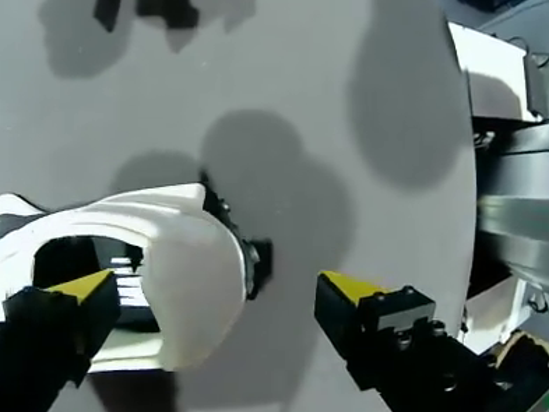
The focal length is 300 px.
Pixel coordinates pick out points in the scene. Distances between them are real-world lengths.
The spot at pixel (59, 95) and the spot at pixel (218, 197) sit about 14.6 cm from each other.
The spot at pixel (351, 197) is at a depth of 22.1 cm.
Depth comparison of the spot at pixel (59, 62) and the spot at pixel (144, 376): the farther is the spot at pixel (144, 376).
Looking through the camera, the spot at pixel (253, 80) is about 19.8 cm away.
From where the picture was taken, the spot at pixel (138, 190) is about 18.8 cm away.
